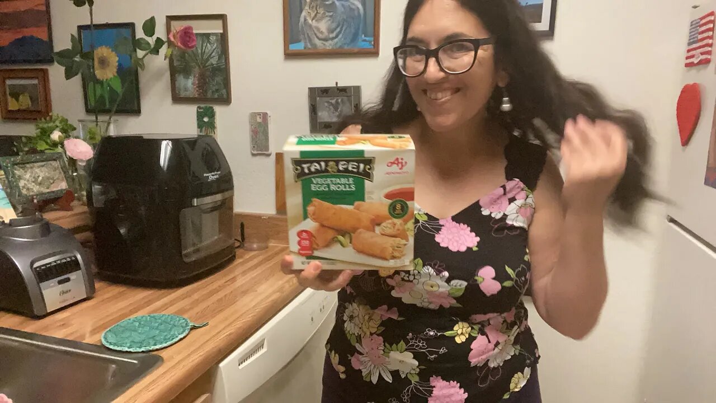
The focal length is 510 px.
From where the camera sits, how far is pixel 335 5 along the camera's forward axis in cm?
137

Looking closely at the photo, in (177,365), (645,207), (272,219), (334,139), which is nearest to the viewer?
(334,139)

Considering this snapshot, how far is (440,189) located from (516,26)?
31cm

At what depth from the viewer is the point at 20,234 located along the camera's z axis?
3.51 ft

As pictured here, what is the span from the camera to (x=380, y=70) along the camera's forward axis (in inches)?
54.7

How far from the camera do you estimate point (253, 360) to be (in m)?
1.08

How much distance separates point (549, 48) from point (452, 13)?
0.56m

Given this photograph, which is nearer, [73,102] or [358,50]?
[358,50]

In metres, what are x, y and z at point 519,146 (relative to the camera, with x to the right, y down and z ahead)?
(0.30, -0.10, 0.93)

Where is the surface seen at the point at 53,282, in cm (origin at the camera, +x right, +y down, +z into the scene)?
(-64, 17, 106)

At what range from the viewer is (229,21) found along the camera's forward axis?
58.1 inches

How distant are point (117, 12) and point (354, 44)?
777 millimetres

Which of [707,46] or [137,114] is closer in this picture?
[707,46]

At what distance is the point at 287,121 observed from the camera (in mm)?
1480

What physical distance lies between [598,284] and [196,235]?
897 mm

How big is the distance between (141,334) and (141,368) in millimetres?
122

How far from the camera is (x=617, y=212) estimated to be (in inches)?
42.1

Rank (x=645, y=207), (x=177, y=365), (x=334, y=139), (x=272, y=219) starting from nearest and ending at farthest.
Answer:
(x=334, y=139), (x=177, y=365), (x=645, y=207), (x=272, y=219)

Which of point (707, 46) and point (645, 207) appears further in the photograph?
point (645, 207)

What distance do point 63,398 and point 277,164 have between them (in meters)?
0.81

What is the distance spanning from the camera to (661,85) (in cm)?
121

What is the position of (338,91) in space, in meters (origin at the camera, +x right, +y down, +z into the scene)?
(-0.06, -0.31, 1.41)

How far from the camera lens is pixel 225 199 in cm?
131
